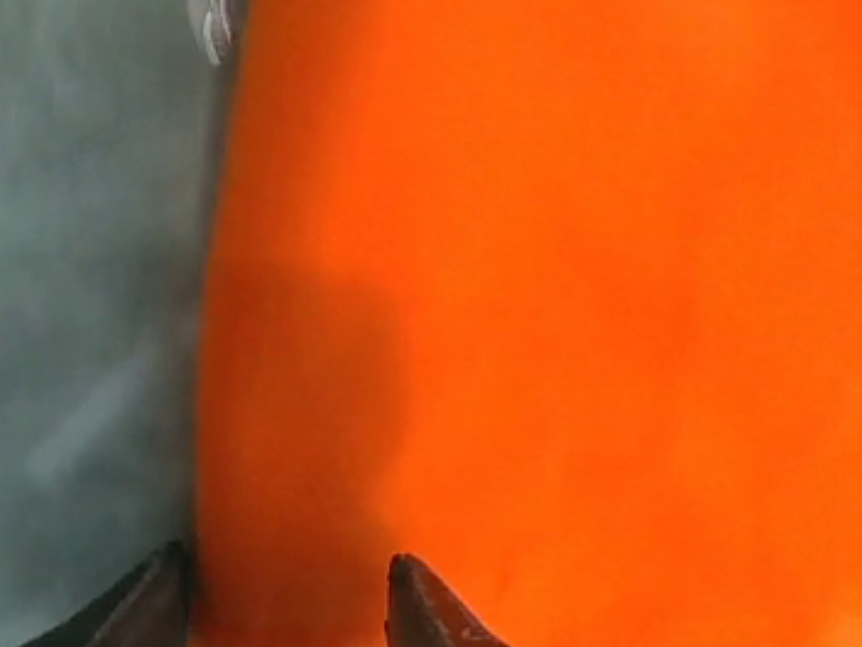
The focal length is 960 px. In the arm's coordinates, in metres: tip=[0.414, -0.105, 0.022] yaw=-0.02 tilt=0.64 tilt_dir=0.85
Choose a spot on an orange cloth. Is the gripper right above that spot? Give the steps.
Orange cloth: at (659, 283)
Going straight down, the gripper lands at: (284, 573)
Error right in the picture ≈ 0.053 m
Error up in the picture ≈ 0.044 m
Picture right, in the arm's axes = (cos(yaw), sin(yaw)) = (cos(-0.02), sin(-0.02)) = (1.000, -0.020)
Picture up, in the arm's axes = (-sin(yaw), cos(yaw)) = (0.020, 1.000)
Move = error right · picture right + error up · picture up = 0.053 · (1.000, -0.020) + 0.044 · (0.020, 1.000) = (0.054, 0.043) m
New position = tip + move = (0.414, -0.105) + (0.054, 0.043) = (0.468, -0.062) m
Length of the move = √(0.054² + 0.043²) = 0.069 m
Lined up (within 0.02 m)? 0.069 ≥ 0.02, so no
